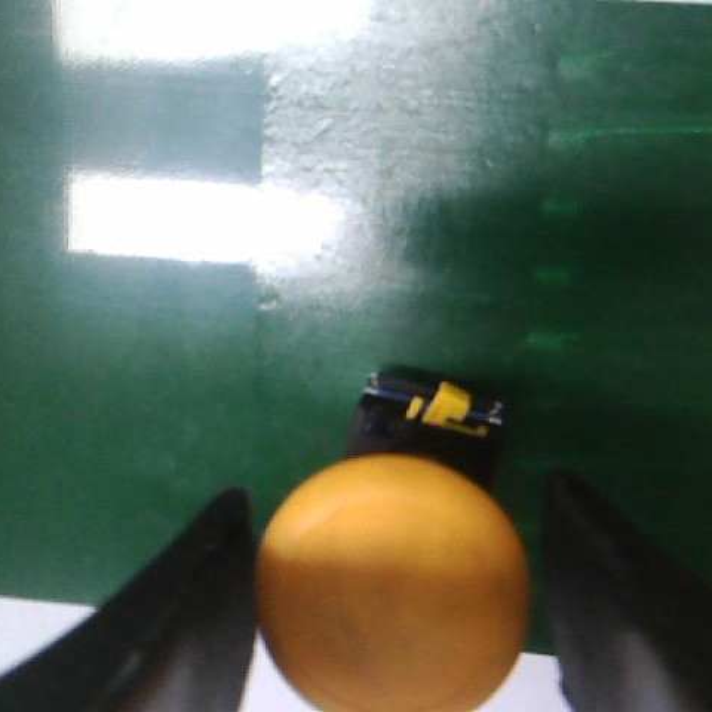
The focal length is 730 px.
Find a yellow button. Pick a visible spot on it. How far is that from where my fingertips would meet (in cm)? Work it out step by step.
Where the fingertips would meet: at (408, 539), depth: about 11.7 cm
Yellow button: at (390, 580), depth: about 10.3 cm
Forward = object depth - fingertip depth = 10.3 - 11.7 = -1.4 cm
Right of the fingertips: about -0.3 cm
Down from the fingertips: about 0.2 cm
Straight-line distance = sqrt(forward^2 + right^2 + down^2) = sqrt((-1.4)^2 + (-0.3)^2 + 0.2^2) = 1.4 cm
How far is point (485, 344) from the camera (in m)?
0.166
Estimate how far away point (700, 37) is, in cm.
15.5
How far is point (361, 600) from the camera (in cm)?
10.3
